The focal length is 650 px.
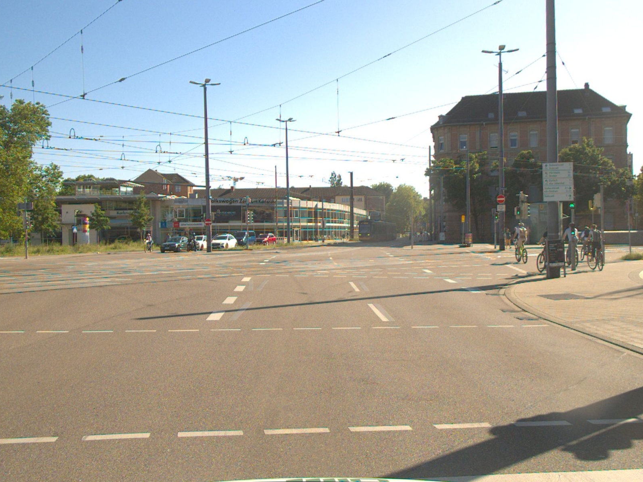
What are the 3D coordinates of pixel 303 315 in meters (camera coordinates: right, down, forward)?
(-0.35, 1.40, 12.74)

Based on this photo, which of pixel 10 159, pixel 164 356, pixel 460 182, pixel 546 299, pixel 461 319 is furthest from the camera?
pixel 460 182

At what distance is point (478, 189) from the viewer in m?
80.3

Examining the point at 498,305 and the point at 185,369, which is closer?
the point at 185,369

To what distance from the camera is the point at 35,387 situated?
6.63 meters

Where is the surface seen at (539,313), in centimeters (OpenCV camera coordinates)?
(448, 142, 1348)

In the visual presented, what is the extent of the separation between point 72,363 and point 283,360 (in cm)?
255

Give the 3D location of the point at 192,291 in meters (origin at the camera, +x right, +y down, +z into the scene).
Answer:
(-3.50, 1.31, 17.49)

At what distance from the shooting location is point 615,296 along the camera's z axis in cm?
1550

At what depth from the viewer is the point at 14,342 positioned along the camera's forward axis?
912cm

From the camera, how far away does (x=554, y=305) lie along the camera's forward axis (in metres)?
14.6

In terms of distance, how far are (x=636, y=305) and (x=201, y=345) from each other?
30.9 ft

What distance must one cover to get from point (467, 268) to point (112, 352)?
67.5 feet

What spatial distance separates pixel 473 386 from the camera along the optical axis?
6945 mm

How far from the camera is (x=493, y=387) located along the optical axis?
6.75 meters

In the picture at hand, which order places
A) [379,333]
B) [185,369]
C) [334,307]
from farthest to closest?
[334,307]
[379,333]
[185,369]

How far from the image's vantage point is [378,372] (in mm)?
7385

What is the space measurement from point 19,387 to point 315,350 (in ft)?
12.6

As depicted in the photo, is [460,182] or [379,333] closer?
[379,333]

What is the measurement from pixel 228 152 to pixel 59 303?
64.0 ft

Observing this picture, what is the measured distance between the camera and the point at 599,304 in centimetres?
1424

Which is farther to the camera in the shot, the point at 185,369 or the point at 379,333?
the point at 379,333

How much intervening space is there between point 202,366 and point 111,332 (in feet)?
11.3
